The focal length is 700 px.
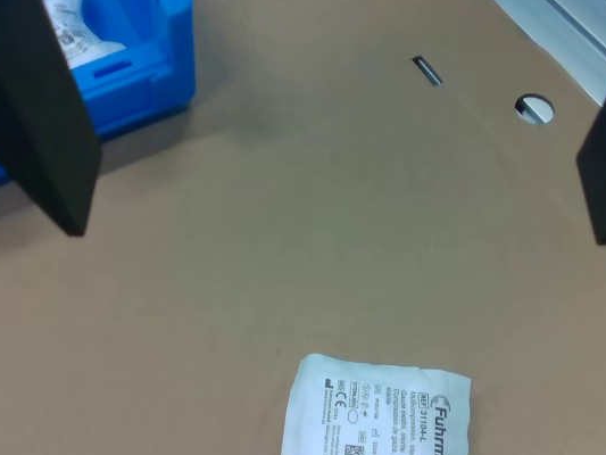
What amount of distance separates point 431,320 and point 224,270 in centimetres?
11.5

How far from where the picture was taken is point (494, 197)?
41.4 cm

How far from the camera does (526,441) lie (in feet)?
1.110

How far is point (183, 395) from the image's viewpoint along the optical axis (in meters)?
0.346

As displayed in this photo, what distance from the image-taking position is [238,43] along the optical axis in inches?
18.66

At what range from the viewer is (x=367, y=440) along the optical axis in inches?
12.10

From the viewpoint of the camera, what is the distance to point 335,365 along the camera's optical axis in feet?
1.074

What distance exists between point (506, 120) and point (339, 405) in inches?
8.91

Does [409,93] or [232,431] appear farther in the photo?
[409,93]

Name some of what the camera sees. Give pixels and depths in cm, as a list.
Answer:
- packet (379, 435): 30.9 cm

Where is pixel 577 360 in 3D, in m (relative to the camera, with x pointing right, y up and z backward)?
(0.141, -0.068, -0.361)

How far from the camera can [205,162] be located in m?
0.422

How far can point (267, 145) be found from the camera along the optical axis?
43.1 centimetres

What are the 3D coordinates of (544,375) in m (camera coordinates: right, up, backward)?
(0.122, -0.076, -0.356)

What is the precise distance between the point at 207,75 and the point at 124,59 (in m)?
0.083

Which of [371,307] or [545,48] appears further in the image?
[545,48]

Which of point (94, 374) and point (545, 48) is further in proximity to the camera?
point (545, 48)

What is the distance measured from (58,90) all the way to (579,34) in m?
0.462
